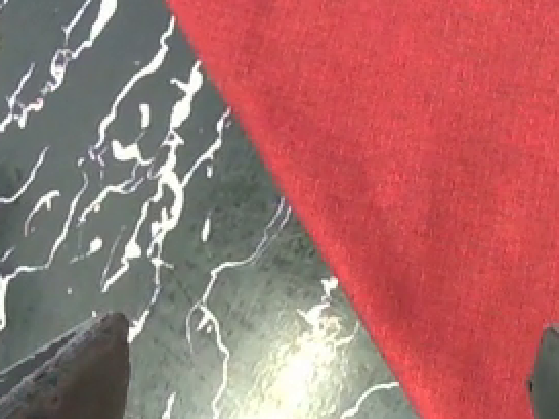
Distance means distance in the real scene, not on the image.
I'm wondering how far point [54, 166] is from point [41, 68]. 5.6 centimetres
I'm wondering how far point [242, 217] is from point [381, 362]. 9.3 centimetres
I'm wondering how far point [230, 295] is from point [93, 113]. 12.3 centimetres
Work out how far point [242, 217] is from the camera's viewpoint. 37.1 centimetres
point [93, 113] vs point [381, 362], which is further away point [93, 113]
At what distance from the camera does point [230, 295] appear? 36.5 centimetres
Distance of point [166, 164] from the lens? 39.1 centimetres
So how far away from us is point [41, 68] in this picture? 43.2 centimetres
